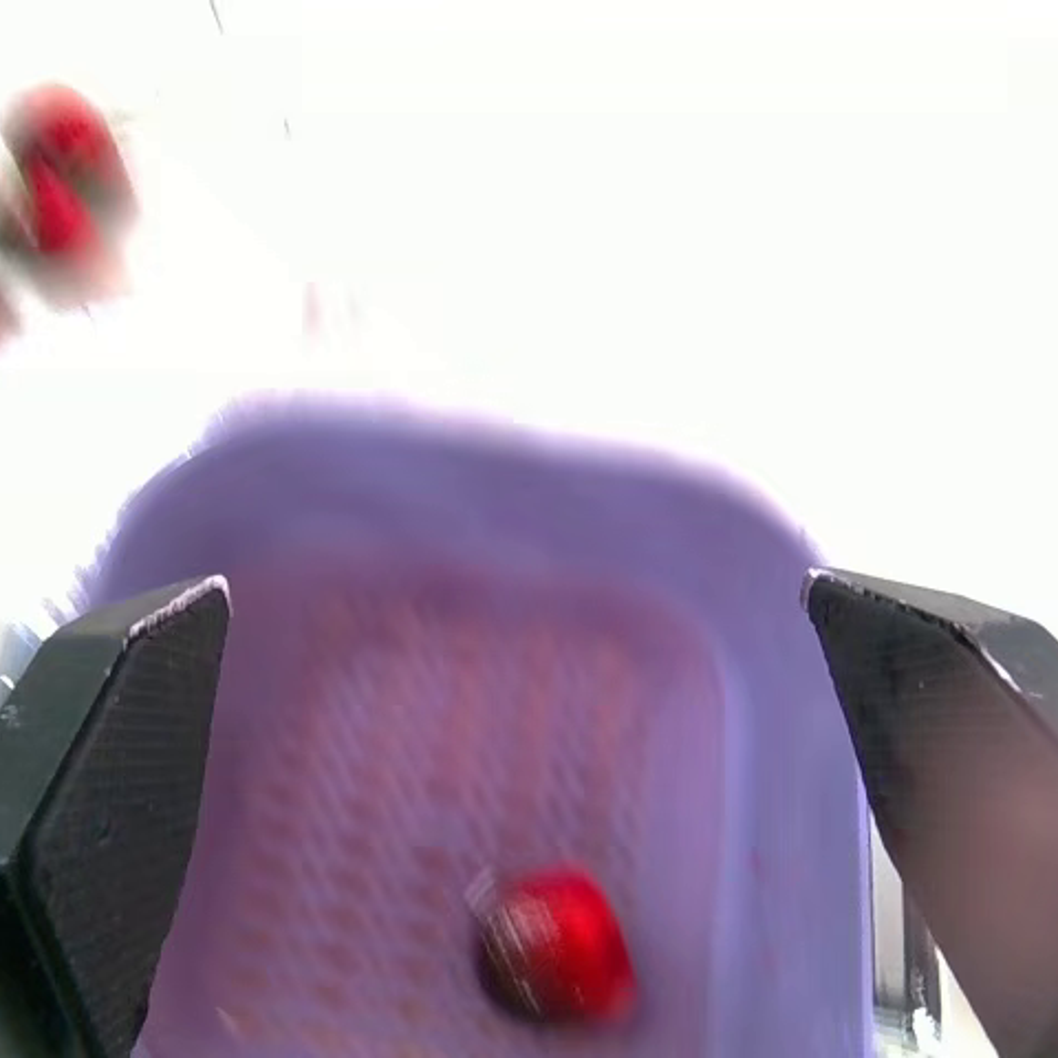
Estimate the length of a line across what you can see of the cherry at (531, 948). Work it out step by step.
True size ≈ 3.2 cm
Edges: (480, 952), (625, 942)
Size in pixels = √((625 − 480)² + (952 − 942)²) = 145 px
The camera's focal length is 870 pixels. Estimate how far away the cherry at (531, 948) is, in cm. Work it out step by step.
Distance = focal length × true size ÷ size in pixels = 870 × 3.2 ÷ 145 = 19.2 cm
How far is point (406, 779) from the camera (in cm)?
20.5
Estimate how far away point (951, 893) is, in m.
0.072
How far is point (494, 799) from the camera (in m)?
0.202
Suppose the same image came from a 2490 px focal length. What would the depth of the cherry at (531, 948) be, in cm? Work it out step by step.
Distance = focal length × true size ÷ size in pixels = 2490 × 3.2 ÷ 145 = 55.0 cm
